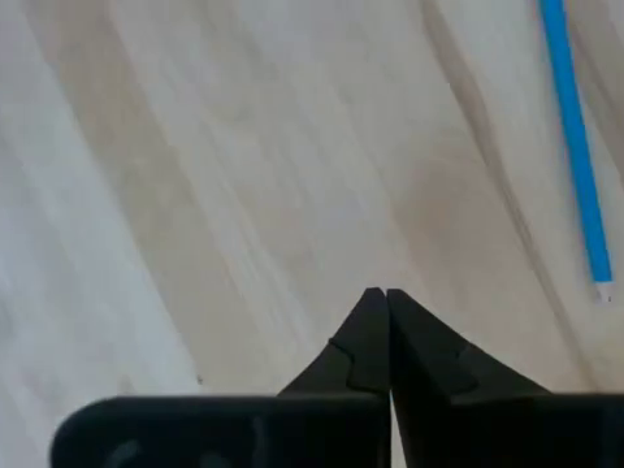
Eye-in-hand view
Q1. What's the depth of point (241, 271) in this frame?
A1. 23 cm

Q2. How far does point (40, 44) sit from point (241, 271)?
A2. 17 cm

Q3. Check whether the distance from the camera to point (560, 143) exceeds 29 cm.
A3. no

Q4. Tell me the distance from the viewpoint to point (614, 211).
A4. 17 cm

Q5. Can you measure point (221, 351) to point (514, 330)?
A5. 15 cm

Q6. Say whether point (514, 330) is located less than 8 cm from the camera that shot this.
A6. no

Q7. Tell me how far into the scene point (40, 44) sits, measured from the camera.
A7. 25 cm

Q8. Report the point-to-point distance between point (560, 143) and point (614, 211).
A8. 4 cm

